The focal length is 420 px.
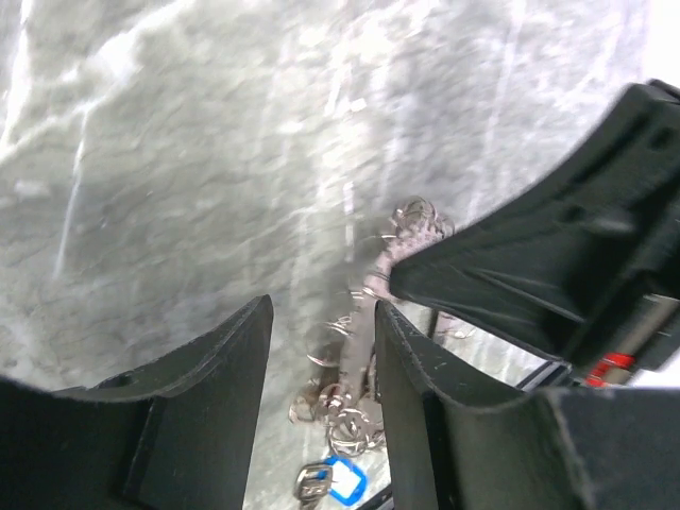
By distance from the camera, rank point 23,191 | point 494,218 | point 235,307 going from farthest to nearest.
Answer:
point 235,307
point 494,218
point 23,191

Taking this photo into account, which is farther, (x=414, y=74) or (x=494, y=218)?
(x=414, y=74)

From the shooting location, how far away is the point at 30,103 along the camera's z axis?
0.435 ft

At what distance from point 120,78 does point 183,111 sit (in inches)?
0.96

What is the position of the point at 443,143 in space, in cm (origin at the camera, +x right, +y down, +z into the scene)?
(7.3, -7.9, 28.7)

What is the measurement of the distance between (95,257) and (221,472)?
0.099 meters

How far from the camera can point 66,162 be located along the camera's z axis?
0.141 metres

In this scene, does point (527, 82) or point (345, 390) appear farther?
point (527, 82)

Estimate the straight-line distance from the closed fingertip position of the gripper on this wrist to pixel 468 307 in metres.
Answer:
0.069

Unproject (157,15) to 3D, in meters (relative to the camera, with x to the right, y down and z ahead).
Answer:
(-0.068, -0.091, 0.155)

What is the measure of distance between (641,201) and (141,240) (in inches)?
6.94

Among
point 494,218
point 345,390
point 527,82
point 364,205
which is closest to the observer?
point 494,218

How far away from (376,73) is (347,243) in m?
0.098

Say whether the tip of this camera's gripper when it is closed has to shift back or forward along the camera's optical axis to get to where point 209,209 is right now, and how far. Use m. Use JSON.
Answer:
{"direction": "forward", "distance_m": 0.029}

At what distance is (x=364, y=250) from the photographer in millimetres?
247

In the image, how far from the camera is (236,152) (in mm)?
183

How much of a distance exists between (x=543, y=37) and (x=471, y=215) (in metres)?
0.190

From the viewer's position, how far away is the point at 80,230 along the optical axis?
14.7 cm

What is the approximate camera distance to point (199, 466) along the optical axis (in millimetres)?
77

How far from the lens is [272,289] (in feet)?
0.675

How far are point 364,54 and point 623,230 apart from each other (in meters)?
0.159

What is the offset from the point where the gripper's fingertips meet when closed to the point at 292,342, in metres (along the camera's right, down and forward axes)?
(-0.018, 0.027, 0.069)

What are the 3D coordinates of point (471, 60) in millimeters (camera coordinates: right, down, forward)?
(95, -142, 297)

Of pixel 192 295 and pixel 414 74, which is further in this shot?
pixel 414 74

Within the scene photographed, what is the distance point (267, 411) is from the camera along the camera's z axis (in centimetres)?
21.3

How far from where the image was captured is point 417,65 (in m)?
0.257

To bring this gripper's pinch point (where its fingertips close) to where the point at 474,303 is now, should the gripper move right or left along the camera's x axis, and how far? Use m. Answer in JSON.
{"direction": "right", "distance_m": 0.064}
